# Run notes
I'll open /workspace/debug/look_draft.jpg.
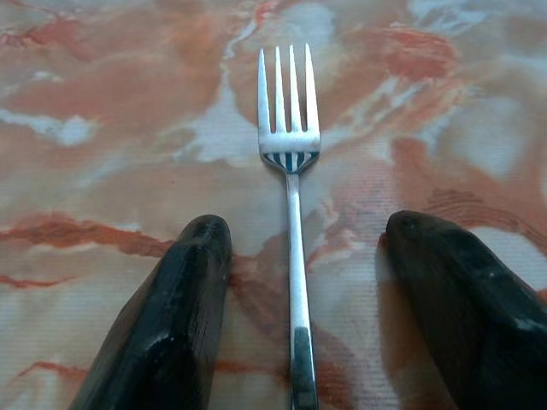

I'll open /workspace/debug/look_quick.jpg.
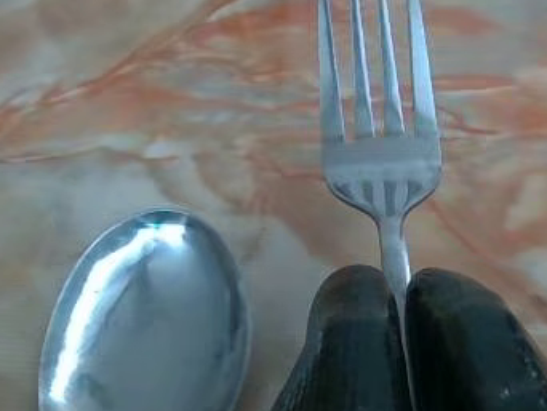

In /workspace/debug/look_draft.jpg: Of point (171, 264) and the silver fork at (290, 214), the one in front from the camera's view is point (171, 264).
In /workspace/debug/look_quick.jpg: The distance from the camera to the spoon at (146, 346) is 13.1 centimeters.
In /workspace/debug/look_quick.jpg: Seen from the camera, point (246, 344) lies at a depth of 13.2 centimeters.
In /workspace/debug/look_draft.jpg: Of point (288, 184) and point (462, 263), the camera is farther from point (288, 184).
